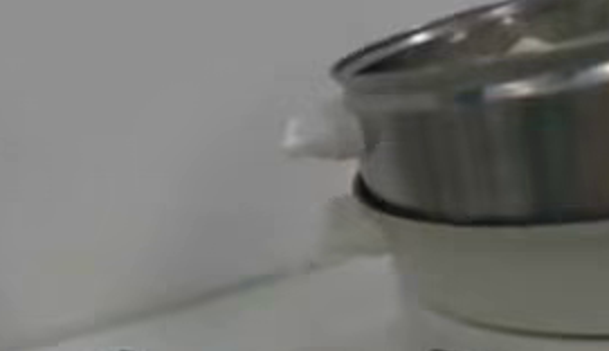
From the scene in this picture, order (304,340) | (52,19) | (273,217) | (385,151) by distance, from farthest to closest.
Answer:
(273,217)
(52,19)
(304,340)
(385,151)

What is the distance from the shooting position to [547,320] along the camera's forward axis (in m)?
0.340

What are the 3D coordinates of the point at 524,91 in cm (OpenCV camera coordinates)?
(8.8, -3.4, 30.6)

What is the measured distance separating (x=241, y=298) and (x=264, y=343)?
113 mm

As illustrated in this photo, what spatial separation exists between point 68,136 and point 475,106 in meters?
0.496

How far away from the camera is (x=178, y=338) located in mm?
673

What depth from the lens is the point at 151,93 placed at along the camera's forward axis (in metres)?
0.710

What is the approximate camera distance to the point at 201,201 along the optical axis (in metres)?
0.739

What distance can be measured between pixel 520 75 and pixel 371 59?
0.622 feet

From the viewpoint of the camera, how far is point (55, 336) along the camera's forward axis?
0.757 meters

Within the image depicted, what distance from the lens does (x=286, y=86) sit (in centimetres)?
72.0

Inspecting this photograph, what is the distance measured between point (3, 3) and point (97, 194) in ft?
0.667

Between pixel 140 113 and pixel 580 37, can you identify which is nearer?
pixel 580 37

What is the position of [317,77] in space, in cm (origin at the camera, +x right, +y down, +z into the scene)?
(1.1, -9.4, 72.0)

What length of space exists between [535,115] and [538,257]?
64 mm

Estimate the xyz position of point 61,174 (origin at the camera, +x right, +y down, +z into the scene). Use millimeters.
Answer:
(-243, -1, 721)

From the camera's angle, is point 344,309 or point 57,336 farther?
point 57,336

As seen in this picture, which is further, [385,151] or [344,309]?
[344,309]

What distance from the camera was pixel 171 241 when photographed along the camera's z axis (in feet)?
2.448

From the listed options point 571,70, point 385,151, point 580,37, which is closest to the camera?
point 571,70

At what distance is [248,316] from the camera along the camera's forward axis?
2.250ft

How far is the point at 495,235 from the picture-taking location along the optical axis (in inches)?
13.11

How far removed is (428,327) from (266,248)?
0.365 m
